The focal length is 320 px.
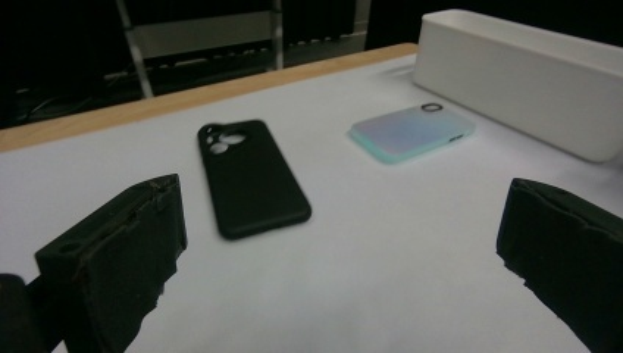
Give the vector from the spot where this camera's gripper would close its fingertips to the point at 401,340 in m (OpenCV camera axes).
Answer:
(0.046, 0.093, 0.082)

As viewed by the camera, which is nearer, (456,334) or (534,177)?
(456,334)

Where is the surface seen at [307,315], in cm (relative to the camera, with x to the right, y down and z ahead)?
(-0.2, 8.9, 20.5)

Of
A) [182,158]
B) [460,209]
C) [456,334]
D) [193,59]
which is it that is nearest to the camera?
[456,334]

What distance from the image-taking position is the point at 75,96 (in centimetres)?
154.4

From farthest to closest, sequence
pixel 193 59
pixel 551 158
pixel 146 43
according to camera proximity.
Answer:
pixel 193 59 → pixel 146 43 → pixel 551 158

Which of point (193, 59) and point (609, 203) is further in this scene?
point (193, 59)

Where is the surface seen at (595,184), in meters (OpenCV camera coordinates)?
(0.290, 0.008, 0.323)

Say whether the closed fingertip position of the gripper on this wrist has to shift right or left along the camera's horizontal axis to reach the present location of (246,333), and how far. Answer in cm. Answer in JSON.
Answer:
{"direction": "left", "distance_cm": 5.0}

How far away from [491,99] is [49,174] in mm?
496

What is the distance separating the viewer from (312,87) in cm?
46.7

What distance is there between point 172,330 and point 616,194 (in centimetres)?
40.9

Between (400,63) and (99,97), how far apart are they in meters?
1.544

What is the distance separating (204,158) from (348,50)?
2.425 metres

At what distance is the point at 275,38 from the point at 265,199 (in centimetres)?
173.8

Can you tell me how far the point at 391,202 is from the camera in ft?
0.950

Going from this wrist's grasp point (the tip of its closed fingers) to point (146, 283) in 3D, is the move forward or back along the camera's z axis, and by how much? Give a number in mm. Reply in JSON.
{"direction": "back", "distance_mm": 42}

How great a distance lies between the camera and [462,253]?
0.249m

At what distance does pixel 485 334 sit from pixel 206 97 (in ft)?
1.431

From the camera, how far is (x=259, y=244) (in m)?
0.247

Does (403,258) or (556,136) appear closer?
(403,258)

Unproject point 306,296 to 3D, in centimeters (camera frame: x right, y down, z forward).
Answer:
(-0.4, 8.1, 21.6)

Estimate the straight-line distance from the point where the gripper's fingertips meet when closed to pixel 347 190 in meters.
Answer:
0.186

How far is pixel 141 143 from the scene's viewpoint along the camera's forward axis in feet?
1.126

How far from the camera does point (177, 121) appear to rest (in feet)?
1.246

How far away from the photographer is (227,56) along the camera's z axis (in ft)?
7.224

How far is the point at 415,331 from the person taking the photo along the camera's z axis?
200 millimetres
